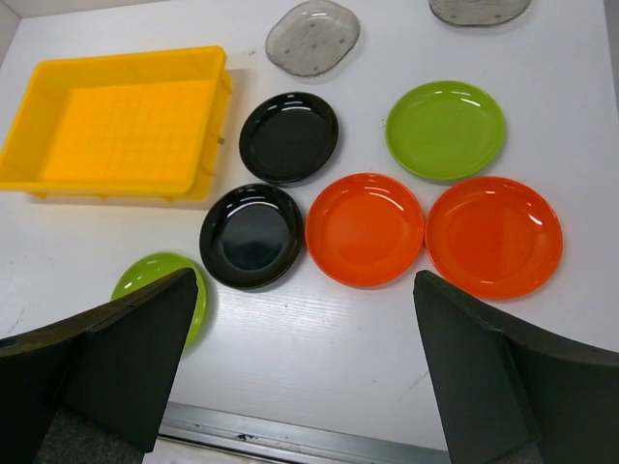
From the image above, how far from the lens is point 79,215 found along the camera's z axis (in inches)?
24.17

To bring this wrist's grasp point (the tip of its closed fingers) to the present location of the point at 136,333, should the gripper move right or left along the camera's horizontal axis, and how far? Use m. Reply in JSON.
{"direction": "left", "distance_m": 0.043}

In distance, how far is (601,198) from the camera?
44.5 cm

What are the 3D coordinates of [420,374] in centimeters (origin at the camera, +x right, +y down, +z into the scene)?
(11.6, 16.6, 43.1)

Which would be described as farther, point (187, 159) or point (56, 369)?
point (187, 159)

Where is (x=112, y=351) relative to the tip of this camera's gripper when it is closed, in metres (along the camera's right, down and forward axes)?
(-0.044, 0.010, -0.059)

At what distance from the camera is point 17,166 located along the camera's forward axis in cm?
62.7

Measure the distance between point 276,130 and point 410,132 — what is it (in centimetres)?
19.7

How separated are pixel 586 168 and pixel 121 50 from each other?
2.611ft

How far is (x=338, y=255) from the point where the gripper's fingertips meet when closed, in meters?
0.34

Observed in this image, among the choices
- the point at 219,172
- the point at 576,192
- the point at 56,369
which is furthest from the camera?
the point at 219,172

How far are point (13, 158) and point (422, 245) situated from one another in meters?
0.67

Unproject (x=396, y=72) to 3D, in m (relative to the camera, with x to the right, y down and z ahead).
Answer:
(0.116, -0.233, 0.562)

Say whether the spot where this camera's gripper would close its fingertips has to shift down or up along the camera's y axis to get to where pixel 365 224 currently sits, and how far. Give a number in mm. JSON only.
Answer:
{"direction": "up", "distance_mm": 25}

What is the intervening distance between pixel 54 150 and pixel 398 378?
687 mm

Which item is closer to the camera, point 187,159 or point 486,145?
point 486,145

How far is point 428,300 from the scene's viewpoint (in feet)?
0.43

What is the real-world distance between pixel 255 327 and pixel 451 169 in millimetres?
326

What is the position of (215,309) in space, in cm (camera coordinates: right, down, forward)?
(-13.9, 10.8, 51.0)

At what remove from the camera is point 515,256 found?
443 millimetres

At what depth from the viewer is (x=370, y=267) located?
0.48 m

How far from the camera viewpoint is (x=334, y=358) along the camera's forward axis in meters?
0.46

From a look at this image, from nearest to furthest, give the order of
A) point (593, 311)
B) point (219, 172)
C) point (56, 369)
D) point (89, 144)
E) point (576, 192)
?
1. point (56, 369)
2. point (593, 311)
3. point (576, 192)
4. point (219, 172)
5. point (89, 144)

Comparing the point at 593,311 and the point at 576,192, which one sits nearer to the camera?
the point at 593,311

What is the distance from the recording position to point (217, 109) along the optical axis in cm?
57.1

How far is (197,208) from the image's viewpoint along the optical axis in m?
0.57

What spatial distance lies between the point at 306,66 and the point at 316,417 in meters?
0.51
